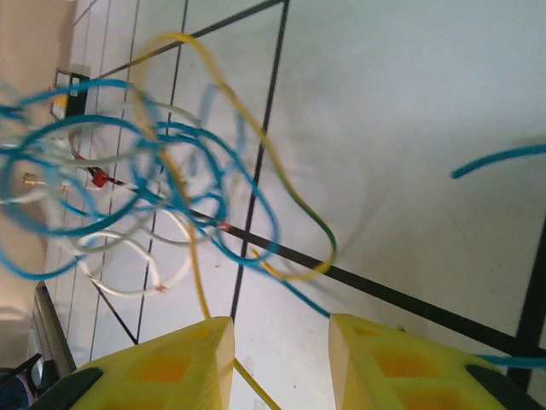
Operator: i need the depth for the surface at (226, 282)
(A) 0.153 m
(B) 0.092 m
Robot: A
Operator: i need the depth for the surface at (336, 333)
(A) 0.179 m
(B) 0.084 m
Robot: B
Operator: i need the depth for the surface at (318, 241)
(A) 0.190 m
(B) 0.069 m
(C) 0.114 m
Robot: C
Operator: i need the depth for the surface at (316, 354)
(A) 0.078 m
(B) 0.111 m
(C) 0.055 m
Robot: B
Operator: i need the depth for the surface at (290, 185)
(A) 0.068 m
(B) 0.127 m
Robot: B
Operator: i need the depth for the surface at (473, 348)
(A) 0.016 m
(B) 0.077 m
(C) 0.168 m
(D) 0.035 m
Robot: B
